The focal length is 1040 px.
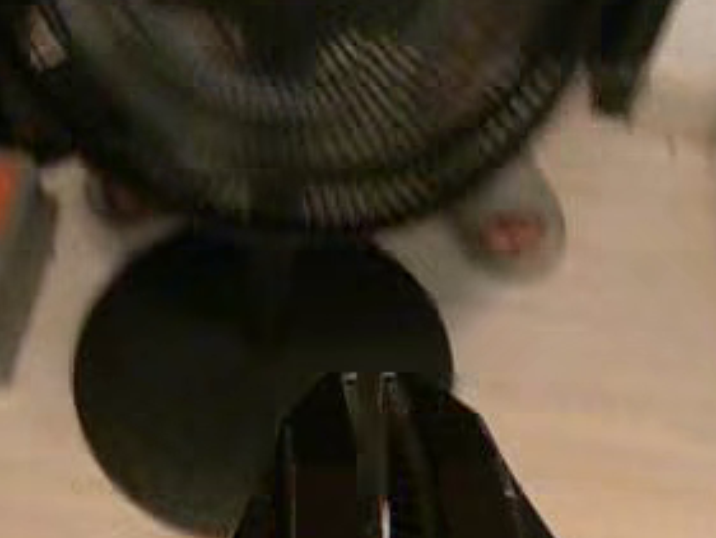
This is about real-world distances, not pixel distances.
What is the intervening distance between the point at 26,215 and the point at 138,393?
0.178 meters

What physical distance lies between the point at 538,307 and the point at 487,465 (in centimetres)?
87.1

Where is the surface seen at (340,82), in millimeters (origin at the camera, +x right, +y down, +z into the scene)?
(-11, -100, 559)

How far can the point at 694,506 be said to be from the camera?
844 mm

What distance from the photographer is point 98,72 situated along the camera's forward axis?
0.566m

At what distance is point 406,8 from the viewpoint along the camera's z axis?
0.534 meters

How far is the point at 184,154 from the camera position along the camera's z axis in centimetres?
58.9

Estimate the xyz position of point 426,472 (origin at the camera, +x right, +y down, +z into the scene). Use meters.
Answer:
(0.005, 0.016, 0.083)

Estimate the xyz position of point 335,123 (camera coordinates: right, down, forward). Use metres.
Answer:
(-0.014, -0.080, 0.570)

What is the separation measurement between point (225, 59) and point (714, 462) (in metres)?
0.549

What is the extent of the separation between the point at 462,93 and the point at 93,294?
0.478 m

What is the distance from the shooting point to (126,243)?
94.7 cm

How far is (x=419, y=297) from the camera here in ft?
3.002

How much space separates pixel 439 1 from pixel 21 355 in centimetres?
51.6

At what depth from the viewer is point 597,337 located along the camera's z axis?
3.053 feet

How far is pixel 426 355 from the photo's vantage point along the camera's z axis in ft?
2.892

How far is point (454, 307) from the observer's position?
0.937 meters

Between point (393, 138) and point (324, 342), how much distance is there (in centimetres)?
33.7
